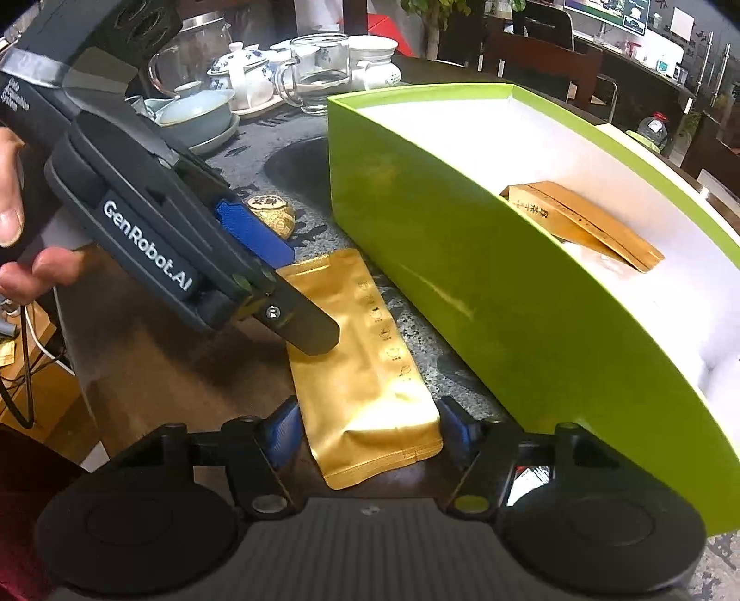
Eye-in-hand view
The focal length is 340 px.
The camera is separated from point (570, 137) by 20.9 cm.
Taking depth into account, point (163, 287) and point (377, 131) are 12.3 cm apart.
Comparing point (163, 287) with point (359, 39), the object at greater depth is point (359, 39).
Relative to the camera, point (373, 328) sits at a depth of 17.0 cm.
Point (614, 385) has a depth from the camera of 9.5 cm.
The camera sees point (523, 144) at a depth of 25.3 cm.
In this image, the depth of point (377, 131) is roughly 15.0 cm.
The estimated distance from point (359, 39) to point (570, 137) is 34.1 cm.
